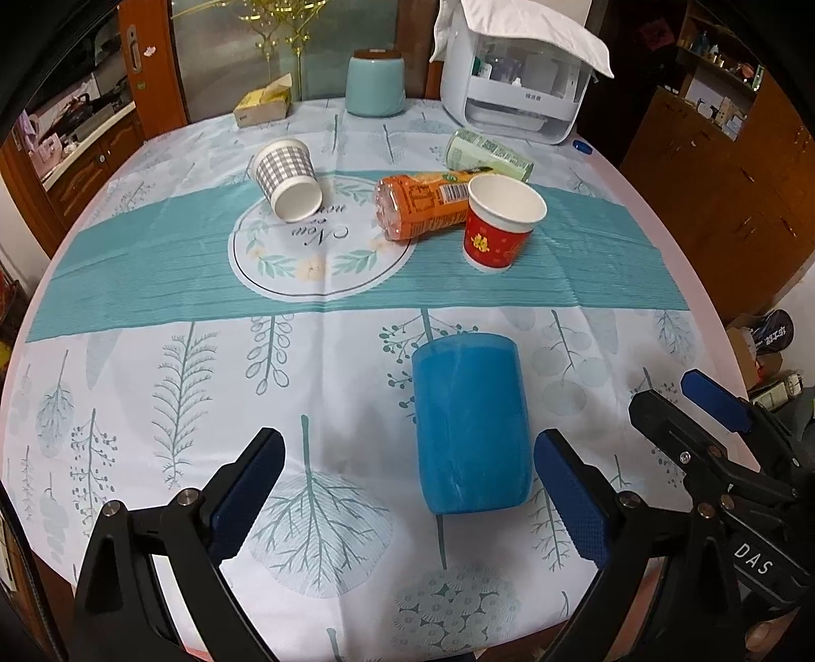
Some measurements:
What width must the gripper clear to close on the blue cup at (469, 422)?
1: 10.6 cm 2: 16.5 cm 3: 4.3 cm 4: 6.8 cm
4: 6.8 cm

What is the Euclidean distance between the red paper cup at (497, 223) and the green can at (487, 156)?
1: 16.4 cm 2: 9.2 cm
1: 16.4 cm

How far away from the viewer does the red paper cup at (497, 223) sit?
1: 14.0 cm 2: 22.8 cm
2: 22.8 cm

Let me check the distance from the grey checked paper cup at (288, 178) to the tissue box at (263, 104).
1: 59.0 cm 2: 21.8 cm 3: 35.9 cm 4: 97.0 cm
3: 35.9 cm

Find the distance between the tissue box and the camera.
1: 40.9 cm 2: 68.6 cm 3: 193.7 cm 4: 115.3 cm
1: 40.9 cm

